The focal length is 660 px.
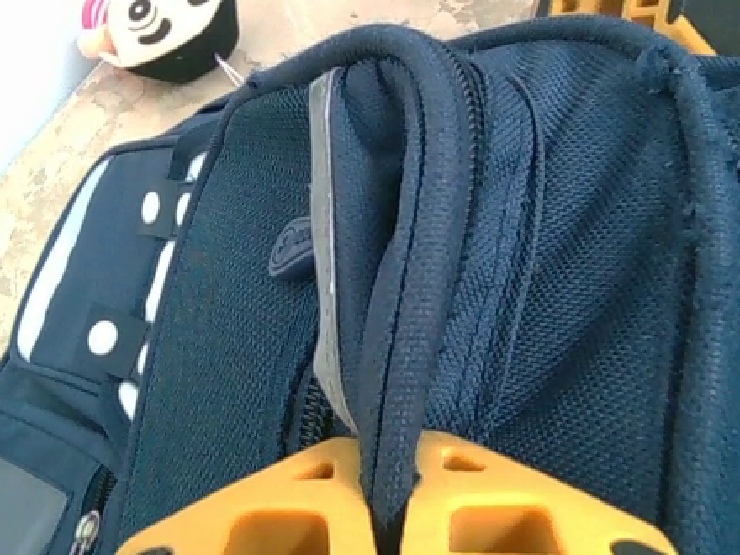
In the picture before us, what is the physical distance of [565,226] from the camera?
0.337 ft

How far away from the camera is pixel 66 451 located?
0.977ft

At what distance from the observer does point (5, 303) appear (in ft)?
1.541

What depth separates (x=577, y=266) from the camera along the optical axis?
0.329ft

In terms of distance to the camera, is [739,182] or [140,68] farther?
[140,68]

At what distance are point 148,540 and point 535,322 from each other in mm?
59

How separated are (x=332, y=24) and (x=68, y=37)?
0.284 m

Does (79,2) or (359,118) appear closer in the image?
(359,118)

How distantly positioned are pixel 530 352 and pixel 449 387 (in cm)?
1.4

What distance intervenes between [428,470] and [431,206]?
0.106 feet

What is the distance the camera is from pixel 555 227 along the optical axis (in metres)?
0.103

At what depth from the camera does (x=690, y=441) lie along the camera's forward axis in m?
0.084

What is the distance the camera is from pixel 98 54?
0.575 meters

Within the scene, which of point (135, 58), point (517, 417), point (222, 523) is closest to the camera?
point (222, 523)

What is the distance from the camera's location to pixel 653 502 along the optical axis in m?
0.084

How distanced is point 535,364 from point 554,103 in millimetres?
46

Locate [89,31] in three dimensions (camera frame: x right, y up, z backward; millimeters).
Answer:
(-251, 220, -570)

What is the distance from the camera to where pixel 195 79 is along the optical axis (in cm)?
58.5

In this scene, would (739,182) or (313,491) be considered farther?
(739,182)

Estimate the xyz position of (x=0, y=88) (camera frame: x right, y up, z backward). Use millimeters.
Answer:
(-346, 177, -601)

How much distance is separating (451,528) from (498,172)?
5.3 cm

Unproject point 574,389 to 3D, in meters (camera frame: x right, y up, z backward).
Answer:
(0.029, -0.016, -0.094)

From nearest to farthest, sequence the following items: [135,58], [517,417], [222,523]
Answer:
[222,523] → [517,417] → [135,58]
